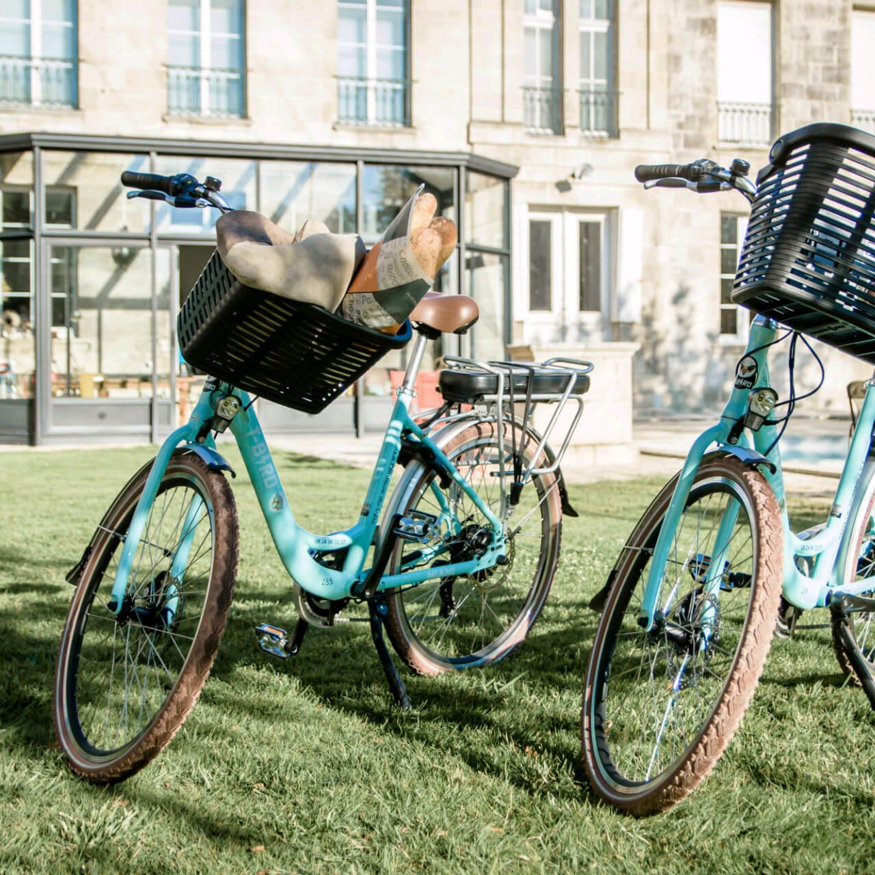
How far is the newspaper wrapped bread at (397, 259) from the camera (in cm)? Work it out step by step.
Endpoints: (437, 198), (345, 319)
True span ~ 32.3 cm
Span in the image = sqrt((437 - 345)**2 + (319 - 198)**2) = 152 px
Focal length ~ 1160 px
Depth = focal length * true span / span in the image = 1160 * 32.3 / 152 = 246.5 cm
